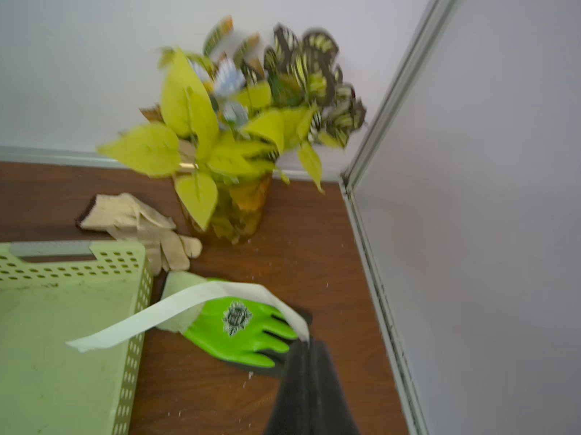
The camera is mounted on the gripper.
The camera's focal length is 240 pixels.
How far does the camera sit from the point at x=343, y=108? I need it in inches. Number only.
12.3
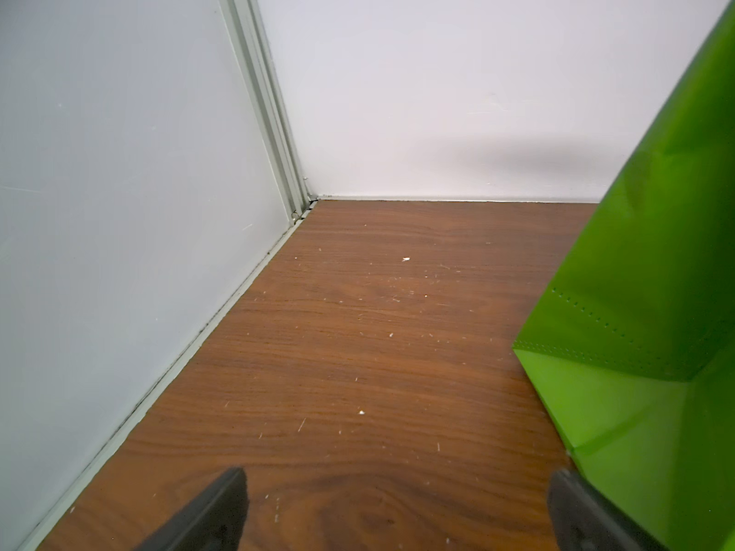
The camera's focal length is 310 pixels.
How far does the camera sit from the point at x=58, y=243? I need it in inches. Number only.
10.0
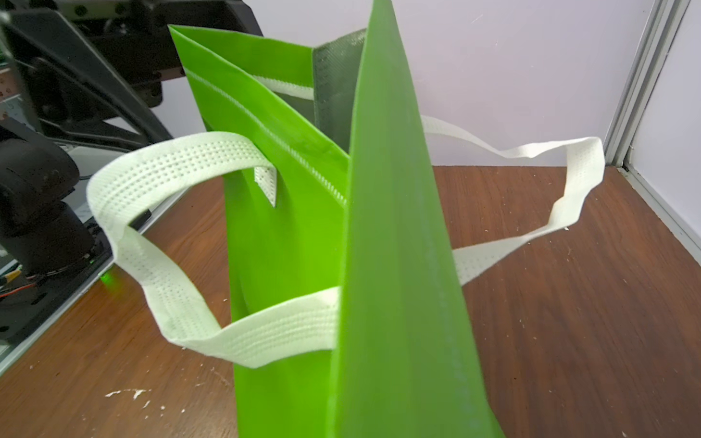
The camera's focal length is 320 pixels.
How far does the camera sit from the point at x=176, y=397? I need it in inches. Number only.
12.2
